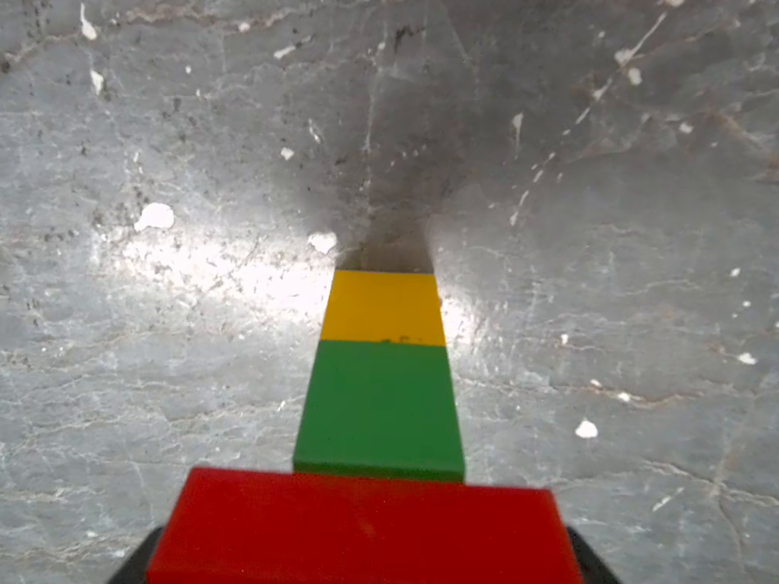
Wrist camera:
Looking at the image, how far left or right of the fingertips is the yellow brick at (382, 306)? 0.1 inches to the right
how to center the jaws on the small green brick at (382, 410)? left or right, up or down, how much 0.1 inches to the right and 0.5 inches up
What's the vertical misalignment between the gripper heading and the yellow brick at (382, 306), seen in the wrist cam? 0.5 inches up
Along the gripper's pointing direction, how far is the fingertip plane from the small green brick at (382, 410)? ~0.9 inches
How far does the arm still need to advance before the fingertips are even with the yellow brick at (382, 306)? ~2.4 inches
